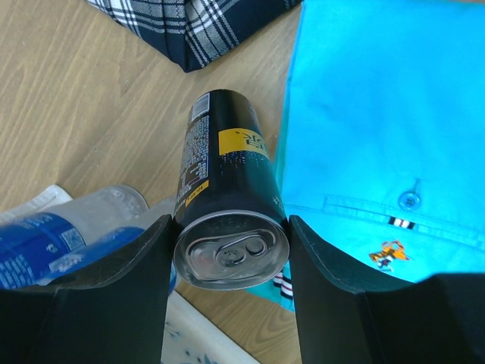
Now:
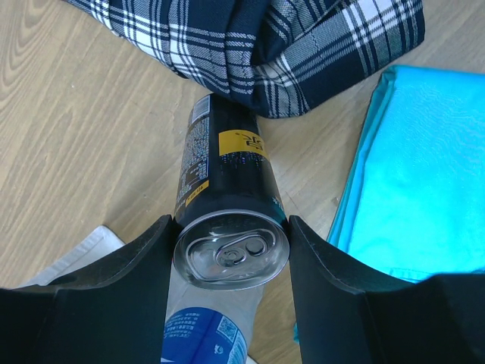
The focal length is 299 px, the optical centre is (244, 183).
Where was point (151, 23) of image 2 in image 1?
out of view
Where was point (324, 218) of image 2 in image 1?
hidden
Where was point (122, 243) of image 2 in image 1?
[74, 202]
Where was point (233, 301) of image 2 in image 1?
hidden
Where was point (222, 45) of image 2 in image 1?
out of view
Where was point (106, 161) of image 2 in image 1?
[57, 117]
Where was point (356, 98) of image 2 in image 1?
[284, 34]
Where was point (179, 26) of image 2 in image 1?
out of view
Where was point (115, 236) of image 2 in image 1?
[67, 195]
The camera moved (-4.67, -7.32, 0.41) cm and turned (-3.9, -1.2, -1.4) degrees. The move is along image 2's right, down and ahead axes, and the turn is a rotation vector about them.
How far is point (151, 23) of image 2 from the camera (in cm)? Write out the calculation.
In image 1: out of view, so can't triangulate
Estimated depth ≈ 21.5 cm
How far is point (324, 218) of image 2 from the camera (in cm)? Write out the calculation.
In image 1: hidden, so can't triangulate
Estimated depth ≈ 26.8 cm
